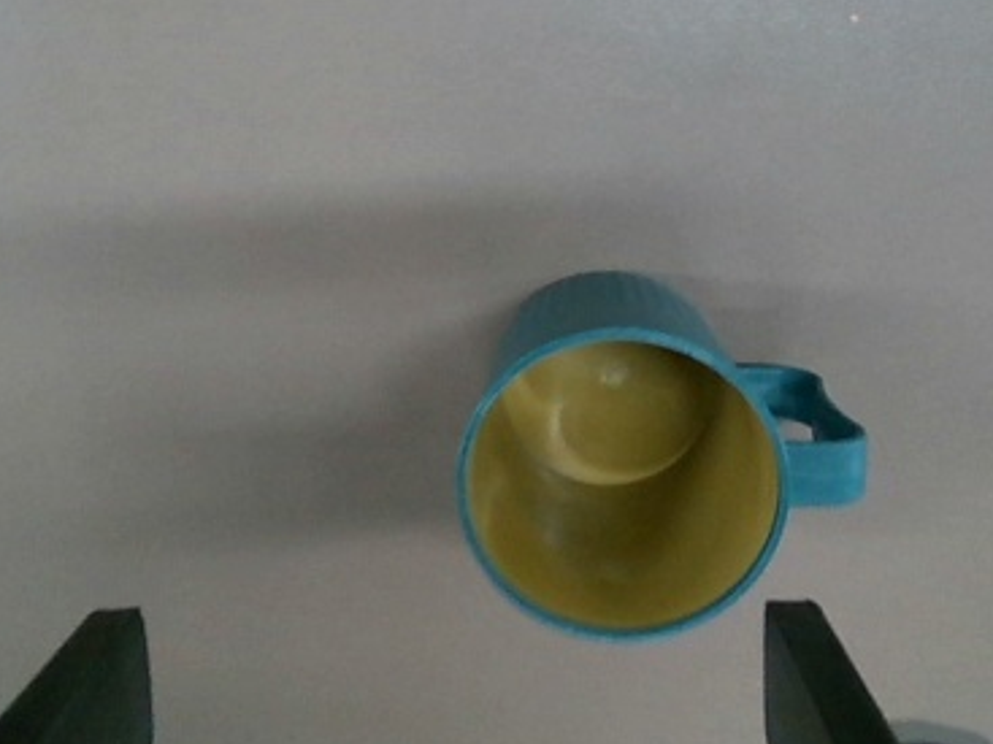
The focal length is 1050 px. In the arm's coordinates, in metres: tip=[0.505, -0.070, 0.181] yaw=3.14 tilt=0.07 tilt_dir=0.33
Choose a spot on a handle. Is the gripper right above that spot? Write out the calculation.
Handle: pixel (829, 466)
Going straight down, the gripper lands at: (527, 343)
Error right in the image ≈ 0.082 m
Error up in the image ≈ -0.013 m
Image right, in the arm's axes = (cos(yaw), sin(yaw)) = (cos(3.14), sin(3.14)) = (-1.000, 0.002)
Image up, in the arm's axes = (-sin(yaw), cos(yaw)) = (-0.002, -1.000)
Move = error right * image right + error up * image up = 0.082 * (-1.000, 0.002) + (-0.013) * (-0.002, -1.000) = (-0.082, 0.013) m
Goal = tip + move = (0.505, -0.070) + (-0.082, 0.013) = (0.423, -0.057) m
Length of the move = sqrt((-0.082)^2 + 0.013^2) = 0.083 m
Lined up (within 0.02 m)? 0.083 >= 0.02, so no
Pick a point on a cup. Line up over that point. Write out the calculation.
Cup: pixel (631, 466)
Going straight down, the gripper lands at: (527, 343)
Error right in the image ≈ 0.035 m
Error up in the image ≈ -0.042 m
Image right, in the arm's axes = (cos(yaw), sin(yaw)) = (cos(3.14), sin(3.14)) = (-1.000, 0.002)
Image up, in the arm's axes = (-sin(yaw), cos(yaw)) = (-0.002, -1.000)
Move = error right * image right + error up * image up = 0.035 * (-1.000, 0.002) + (-0.042) * (-0.002, -1.000) = (-0.035, 0.042) m
Goal = tip + move = (0.505, -0.070) + (-0.035, 0.042) = (0.470, -0.028) m
Length of the move = sqrt((-0.035)^2 + 0.042^2) = 0.055 m
Lined up to begin with (within 0.02 m)? 0.055 >= 0.02, so no
